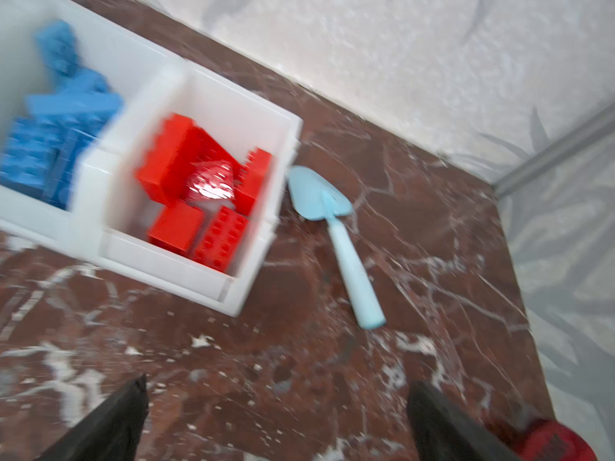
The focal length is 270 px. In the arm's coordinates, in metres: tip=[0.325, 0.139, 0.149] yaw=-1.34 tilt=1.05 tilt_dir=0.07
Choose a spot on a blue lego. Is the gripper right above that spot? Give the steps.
Blue lego: at (55, 38)
Where the gripper would land: (222, 406)
Error right in the image ≈ -0.175 m
Error up in the image ≈ 0.251 m
Image right, in the arm's axes = (cos(yaw), sin(yaw)) = (cos(-1.34), sin(-1.34)) = (0.229, -0.973)
Image up, in the arm's axes = (-sin(yaw), cos(yaw)) = (0.973, 0.229)
Move = error right × image right + error up × image up = -0.175 × (0.229, -0.973) + 0.251 × (0.973, 0.229) = (0.204, 0.228) m
Goal = tip + move = (0.325, 0.139) + (0.204, 0.228) = (0.529, 0.367) m
Length of the move = √(0.204² + 0.228²) = 0.306 m
Lined up (within 0.02 m)? 0.306 ≥ 0.02, so no
